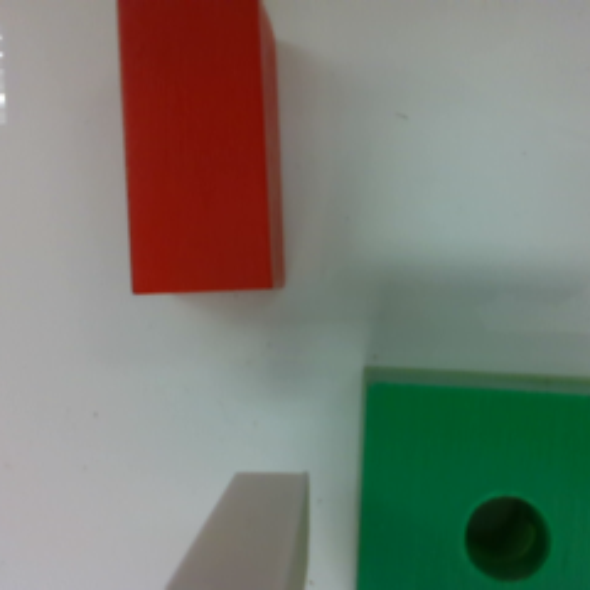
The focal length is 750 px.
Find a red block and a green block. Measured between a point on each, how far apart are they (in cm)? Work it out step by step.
Red block: at (202, 141), depth: about 15.0 cm
Green block: at (510, 485), depth: about 15.4 cm
Offset in the image plane: about 9.3 cm
Depth offset = 15.4 - 15.0 = 0.4 cm
Distance = sqrt(offset in the image plane^2 + depth offset^2) = sqrt(9.3^2 + 0.4^2) = 9.3 cm
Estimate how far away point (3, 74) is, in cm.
17.8
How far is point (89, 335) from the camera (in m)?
0.18
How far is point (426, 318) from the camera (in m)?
0.18
